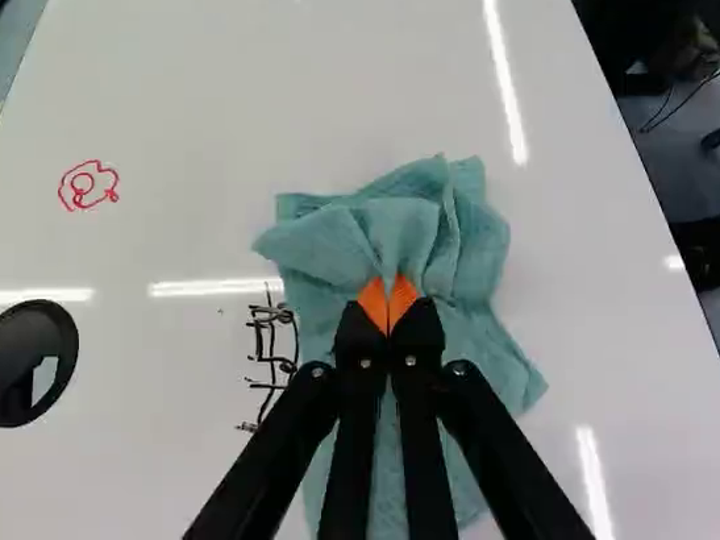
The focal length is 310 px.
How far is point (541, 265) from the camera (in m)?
0.24
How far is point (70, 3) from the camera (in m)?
0.35
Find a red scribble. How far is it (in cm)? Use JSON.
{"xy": [88, 183], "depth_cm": 26.8}
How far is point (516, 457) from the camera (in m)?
0.09
